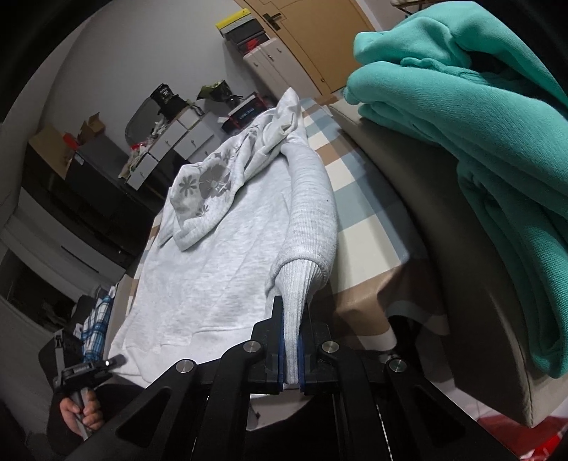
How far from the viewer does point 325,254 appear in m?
0.140

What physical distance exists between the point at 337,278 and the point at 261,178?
0.807 feet

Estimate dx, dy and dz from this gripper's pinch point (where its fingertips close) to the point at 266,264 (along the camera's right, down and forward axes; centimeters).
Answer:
(-2.4, -1.7, 9.0)

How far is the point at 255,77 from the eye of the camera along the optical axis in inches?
57.95

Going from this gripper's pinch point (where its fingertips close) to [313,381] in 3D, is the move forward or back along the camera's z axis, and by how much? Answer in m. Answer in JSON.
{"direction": "back", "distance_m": 0.061}

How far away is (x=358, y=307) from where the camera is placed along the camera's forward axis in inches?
5.85

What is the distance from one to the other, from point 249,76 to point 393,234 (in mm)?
2013

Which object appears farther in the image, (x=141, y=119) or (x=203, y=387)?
(x=141, y=119)

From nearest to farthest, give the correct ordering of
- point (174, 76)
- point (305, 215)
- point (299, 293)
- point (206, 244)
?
point (299, 293) < point (305, 215) < point (206, 244) < point (174, 76)

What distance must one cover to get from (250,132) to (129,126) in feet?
6.662

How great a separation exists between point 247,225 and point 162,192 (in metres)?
2.031

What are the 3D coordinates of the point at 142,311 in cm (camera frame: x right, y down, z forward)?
(-28.8, 13.0, 34.4)

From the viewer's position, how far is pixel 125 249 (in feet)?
7.293

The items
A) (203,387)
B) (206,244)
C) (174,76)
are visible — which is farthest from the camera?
(174,76)

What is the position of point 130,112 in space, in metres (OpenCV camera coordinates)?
(-1.574, -1.314, 1.424)

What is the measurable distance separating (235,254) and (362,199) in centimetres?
16.3

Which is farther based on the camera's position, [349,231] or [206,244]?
[206,244]

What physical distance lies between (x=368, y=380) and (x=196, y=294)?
0.854 ft

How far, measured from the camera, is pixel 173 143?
1409 mm

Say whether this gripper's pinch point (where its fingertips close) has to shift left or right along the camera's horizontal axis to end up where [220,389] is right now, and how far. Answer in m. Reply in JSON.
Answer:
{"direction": "left", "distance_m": 0.024}

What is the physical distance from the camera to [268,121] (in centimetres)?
46.6

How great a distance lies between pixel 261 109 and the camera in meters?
1.187

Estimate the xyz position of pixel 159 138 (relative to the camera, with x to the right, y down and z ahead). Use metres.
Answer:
(-1.027, -0.840, 1.348)

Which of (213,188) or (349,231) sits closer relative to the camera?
(349,231)

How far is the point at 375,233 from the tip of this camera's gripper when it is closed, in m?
0.092

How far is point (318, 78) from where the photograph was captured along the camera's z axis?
5.060 feet

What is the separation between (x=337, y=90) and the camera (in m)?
1.629
